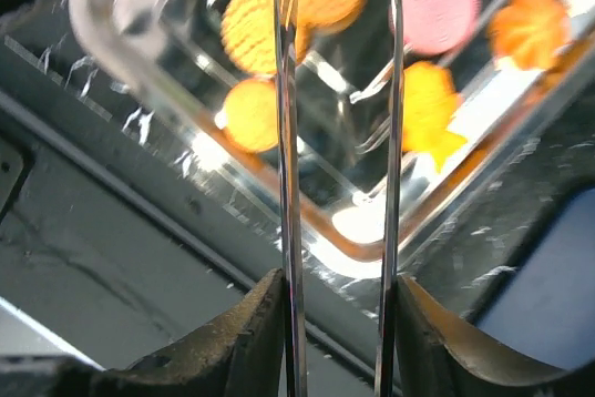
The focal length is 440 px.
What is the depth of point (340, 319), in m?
0.304
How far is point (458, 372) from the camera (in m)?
0.067
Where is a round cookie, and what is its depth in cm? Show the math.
Location: (250, 102)
Edges: (249, 79), (252, 152)
Size in pixels = sqrt((252 - 249)^2 + (152 - 79)^2) = 73 px
Real size ≈ 4.3 cm
Distance = focal length * real size / size in pixels = 440 * 4.3 / 73 = 25.9 cm
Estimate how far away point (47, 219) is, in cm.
29.9
